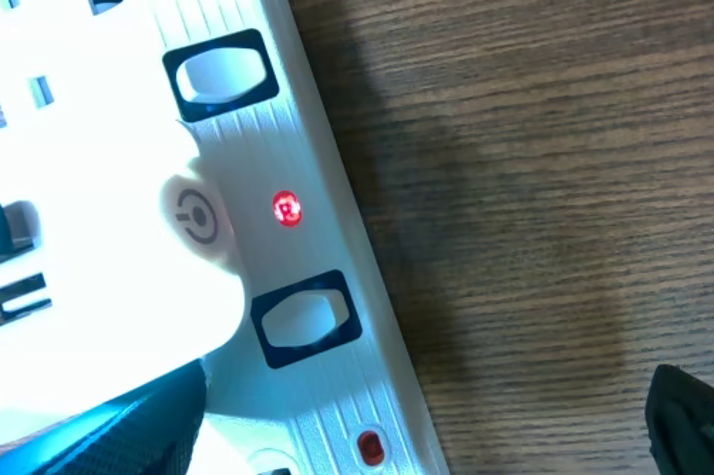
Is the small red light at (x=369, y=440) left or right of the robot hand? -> Left.
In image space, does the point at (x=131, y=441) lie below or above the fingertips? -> Below.
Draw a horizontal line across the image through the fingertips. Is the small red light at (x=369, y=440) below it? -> Yes.
